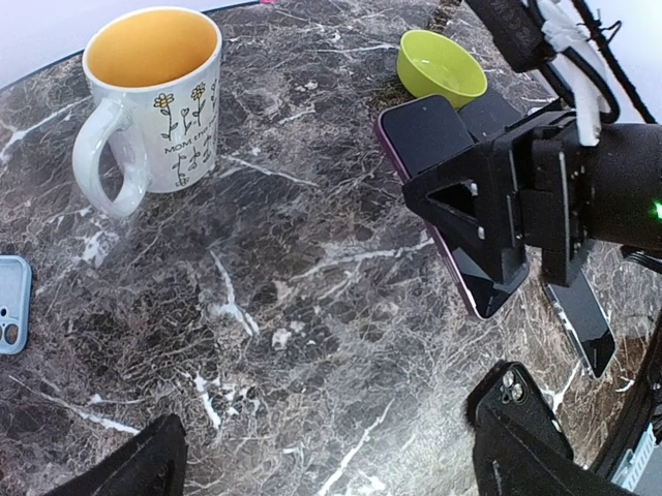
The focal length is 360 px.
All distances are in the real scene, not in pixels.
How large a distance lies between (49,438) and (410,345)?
11.36 inches

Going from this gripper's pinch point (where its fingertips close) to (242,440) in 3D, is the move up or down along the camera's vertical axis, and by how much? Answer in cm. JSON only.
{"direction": "down", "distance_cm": 7.8}

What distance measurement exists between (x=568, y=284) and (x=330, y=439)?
18.9 cm

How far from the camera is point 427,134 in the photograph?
0.213 meters

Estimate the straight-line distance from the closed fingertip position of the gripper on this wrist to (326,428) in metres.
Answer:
0.159

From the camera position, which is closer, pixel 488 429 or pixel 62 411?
pixel 488 429

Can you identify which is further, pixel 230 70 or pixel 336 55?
pixel 336 55

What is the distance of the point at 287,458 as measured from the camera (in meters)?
0.219

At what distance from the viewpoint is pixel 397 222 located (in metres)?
0.311

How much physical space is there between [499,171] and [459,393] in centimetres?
21.4

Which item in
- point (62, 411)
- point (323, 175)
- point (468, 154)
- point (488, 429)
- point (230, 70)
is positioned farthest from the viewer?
point (230, 70)

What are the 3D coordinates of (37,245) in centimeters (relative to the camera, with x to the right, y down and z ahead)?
(-22.7, -0.3, 22.1)

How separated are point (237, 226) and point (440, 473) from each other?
0.259m

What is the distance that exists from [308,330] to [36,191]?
0.855 feet

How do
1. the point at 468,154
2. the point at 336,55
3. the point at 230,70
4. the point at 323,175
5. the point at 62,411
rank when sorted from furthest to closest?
1. the point at 336,55
2. the point at 230,70
3. the point at 323,175
4. the point at 62,411
5. the point at 468,154

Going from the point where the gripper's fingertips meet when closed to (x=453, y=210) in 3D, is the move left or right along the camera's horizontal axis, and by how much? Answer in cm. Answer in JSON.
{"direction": "right", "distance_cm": 6.6}

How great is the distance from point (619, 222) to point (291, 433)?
0.232m

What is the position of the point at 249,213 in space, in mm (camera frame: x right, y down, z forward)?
(-58, -29, 278)

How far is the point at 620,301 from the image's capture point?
14.53 inches

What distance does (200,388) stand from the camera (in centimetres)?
22.2

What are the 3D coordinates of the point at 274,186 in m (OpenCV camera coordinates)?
(-0.040, -0.053, 0.292)

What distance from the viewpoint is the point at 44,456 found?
0.555ft

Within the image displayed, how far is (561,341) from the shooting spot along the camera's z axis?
0.316m

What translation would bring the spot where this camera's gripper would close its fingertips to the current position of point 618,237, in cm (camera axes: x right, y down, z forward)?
(12.5, -5.9, 2.4)

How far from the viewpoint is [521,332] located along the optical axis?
1.002ft

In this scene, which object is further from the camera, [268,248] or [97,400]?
[268,248]

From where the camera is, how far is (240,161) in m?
0.293
